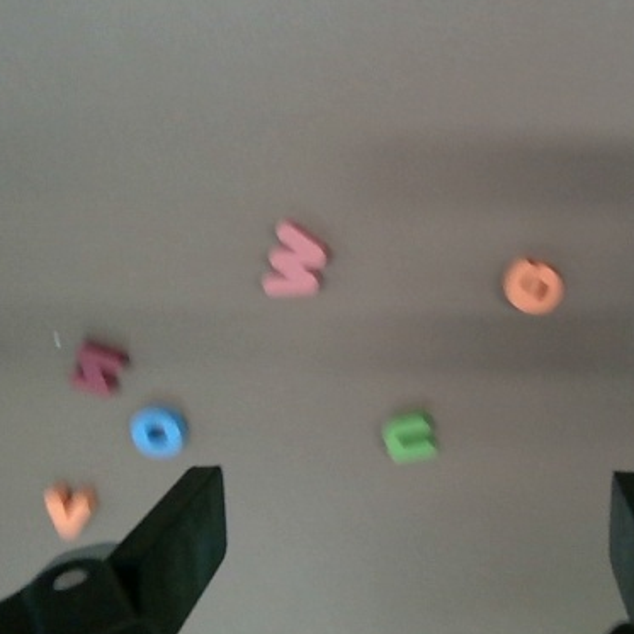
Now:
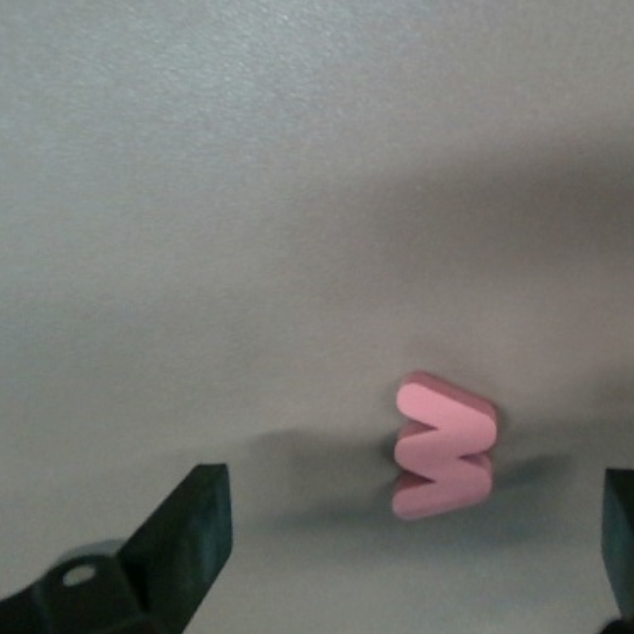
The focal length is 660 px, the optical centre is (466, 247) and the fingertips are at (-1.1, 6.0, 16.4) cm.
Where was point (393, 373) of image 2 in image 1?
[277, 216]
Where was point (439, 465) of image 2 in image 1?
[292, 270]
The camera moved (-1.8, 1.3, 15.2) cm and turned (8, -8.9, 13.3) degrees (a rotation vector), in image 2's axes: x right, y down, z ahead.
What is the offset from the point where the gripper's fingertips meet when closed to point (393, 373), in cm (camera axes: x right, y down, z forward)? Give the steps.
Same point in image 1: (277, 216)
Lens distortion: small
With the camera's turn undone = (277, 216) rotated by (-8, 8.9, -13.3) degrees = (391, 339)
Disparity in y = 339 − 373 = -34 px
Pixels from centre = 339 − 247 = 92 px
Depth = (focal length × move down − pixels from centre × move ahead) ÷ disparity = (660 × 1.3 − 92 × 15.2) ÷ (-34) = (858 − 1398.4) ÷ (-34) = -540.4 ÷ (-34) = 15.9 cm
Right of the camera = (x − centre x) × depth ÷ focal length = (393 − 466) × 15.9 ÷ 660 = -1.8 cm
Down from the camera = (y − centre y) × depth ÷ focal length = (373 − 247) × 15.9 ÷ 660 = 3.0 cm
Offset = (right, down, depth) − fingertips = (-1.8, 3.0, 15.9) − (-1.1, 6.0, 16.4) = (-0.7, -3.0, -0.5) cm
Would the fingertips close on that exact spot? no
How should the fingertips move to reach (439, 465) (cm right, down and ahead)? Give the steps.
Same point in image 1: (292, 270)
Lens distortion: small
With the camera's turn undone = (292, 270) rotated by (-8, 8.9, -13.3) degrees = (416, 388)
Disparity in y = 388 − 465 = -77 px
Pixels from centre = 388 − 247 = 141 px
Depth = (focal length × move down − pixels from centre × move ahead) ÷ disparity = (660 × 1.3 − 141 × 15.2) ÷ (-77) = (858 − 2143.2) ÷ (-77) = -1285.2 ÷ (-77) = 16.7 cm
Right of the camera = (x − centre x) × depth ÷ focal length = (439 − 466) × 16.7 ÷ 660 = -0.7 cm
Down from the camera = (y − centre y) × depth ÷ focal length = (465 − 247) × 16.7 ÷ 660 = 5.5 cm
Offset = (right, down, depth) − fingertips = (-0.7, 5.5, 16.7) − (-1.1, 6.0, 16.4) = (0.4, -0.5, 0.3) cm
Would the fingertips close on that exact spot? yes
